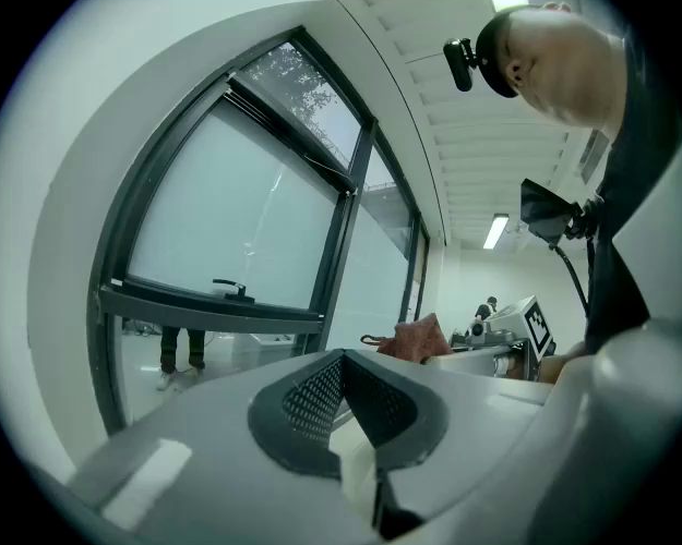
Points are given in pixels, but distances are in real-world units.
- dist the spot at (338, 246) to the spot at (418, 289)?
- It comes to 2.40 m.
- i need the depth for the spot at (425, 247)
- Around 3.02 m.
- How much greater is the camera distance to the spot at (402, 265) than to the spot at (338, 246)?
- Depth difference is 1.15 m.
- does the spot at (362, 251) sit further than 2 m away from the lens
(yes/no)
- No
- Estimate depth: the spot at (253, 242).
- It's roughly 0.64 m from the lens.
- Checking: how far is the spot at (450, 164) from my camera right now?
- The camera is 1.49 m from the spot at (450, 164).
